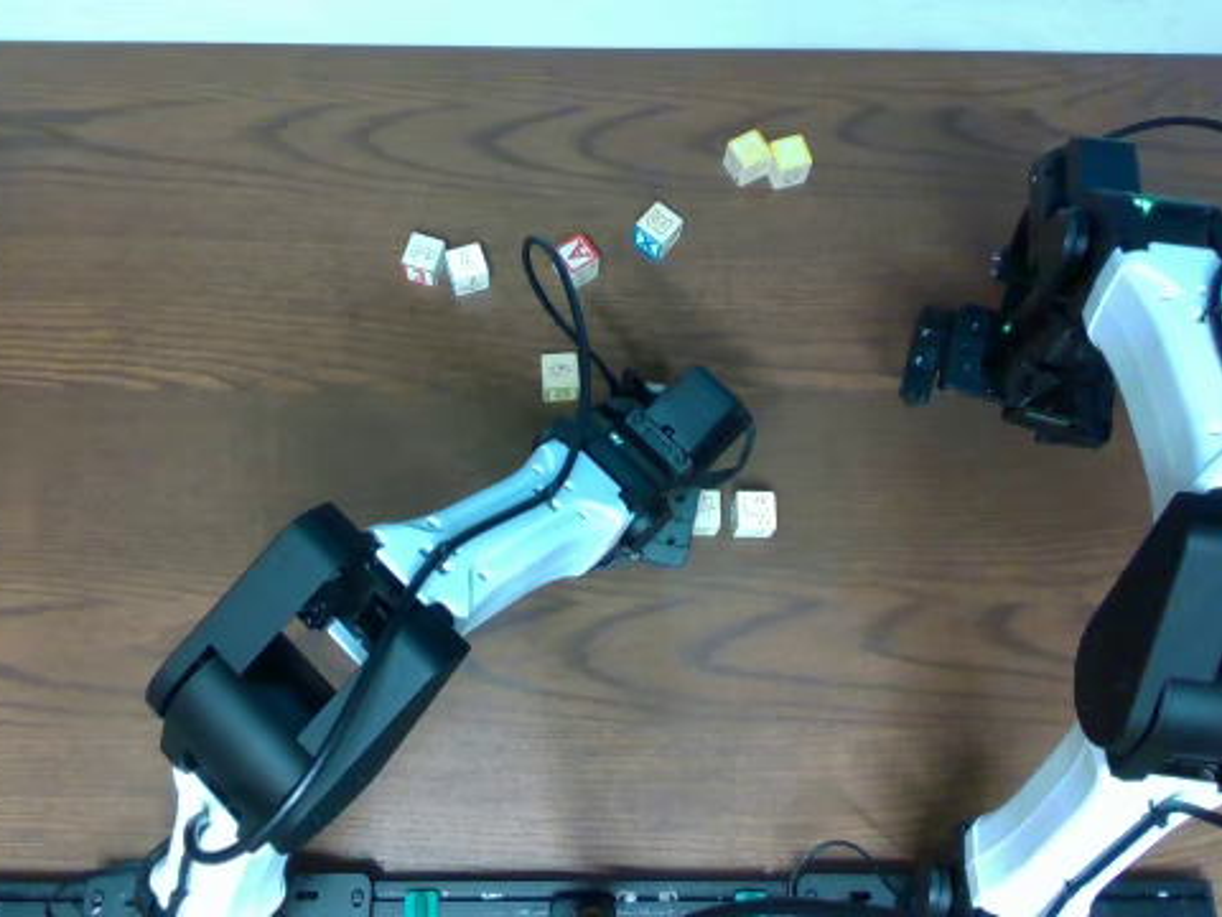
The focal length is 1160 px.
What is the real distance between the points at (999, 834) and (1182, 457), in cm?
26.2
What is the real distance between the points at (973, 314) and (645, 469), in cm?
29.5
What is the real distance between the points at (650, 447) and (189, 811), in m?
0.33
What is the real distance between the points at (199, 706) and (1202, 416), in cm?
45.3
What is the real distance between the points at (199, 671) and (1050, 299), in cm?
50.4
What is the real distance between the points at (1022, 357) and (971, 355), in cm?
5.3
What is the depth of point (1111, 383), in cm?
80.9
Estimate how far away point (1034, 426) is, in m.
0.79
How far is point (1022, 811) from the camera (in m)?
0.64
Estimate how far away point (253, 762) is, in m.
0.48
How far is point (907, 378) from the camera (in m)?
0.81
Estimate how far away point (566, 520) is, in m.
0.59
